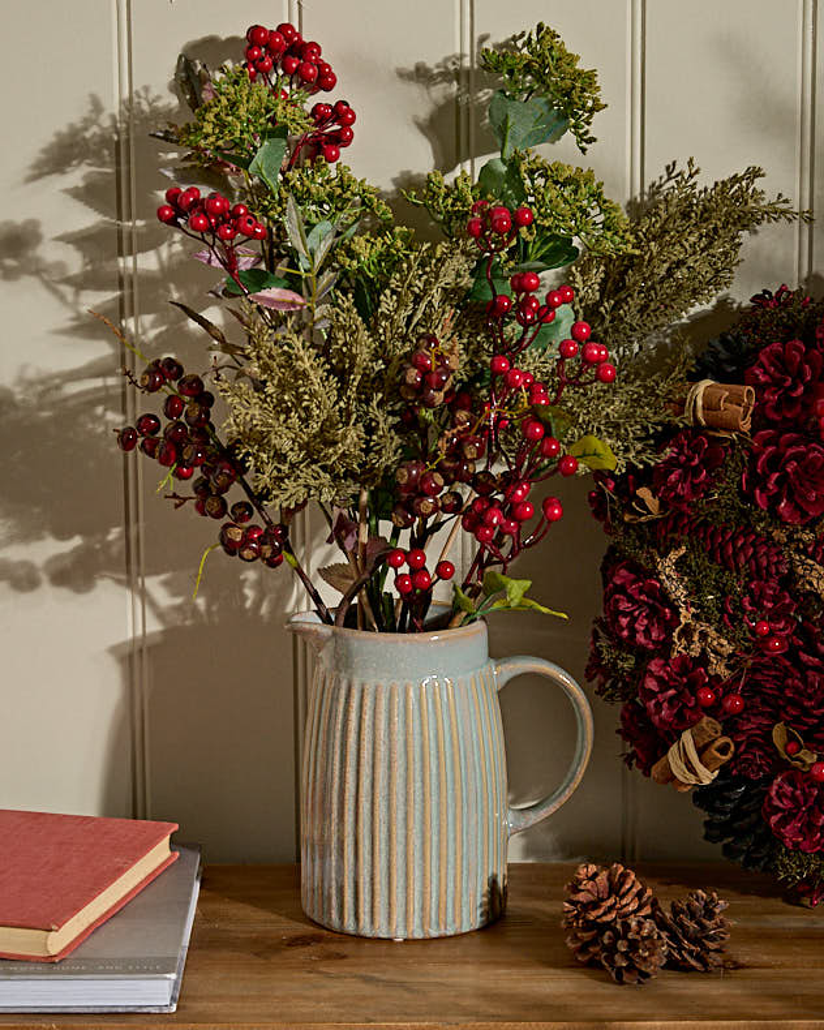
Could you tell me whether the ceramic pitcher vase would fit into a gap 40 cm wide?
yes
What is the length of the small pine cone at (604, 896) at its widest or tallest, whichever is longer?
5.1 cm
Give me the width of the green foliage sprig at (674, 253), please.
7.7 cm
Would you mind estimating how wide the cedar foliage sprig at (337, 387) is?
11.2 cm
